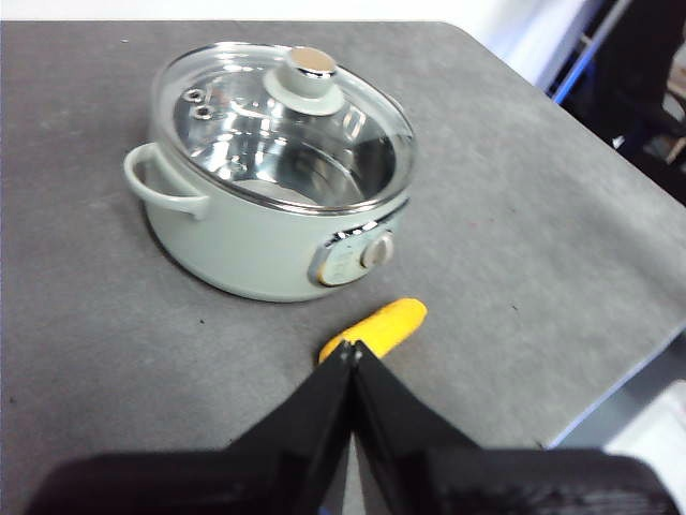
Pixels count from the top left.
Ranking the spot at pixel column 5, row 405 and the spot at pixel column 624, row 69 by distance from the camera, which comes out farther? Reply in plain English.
The spot at pixel column 624, row 69 is deeper.
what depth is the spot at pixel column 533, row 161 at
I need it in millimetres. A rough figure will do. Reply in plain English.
Roughly 805 mm from the viewpoint.
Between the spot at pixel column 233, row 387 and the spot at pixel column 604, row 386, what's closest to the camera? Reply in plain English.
It's the spot at pixel column 233, row 387.
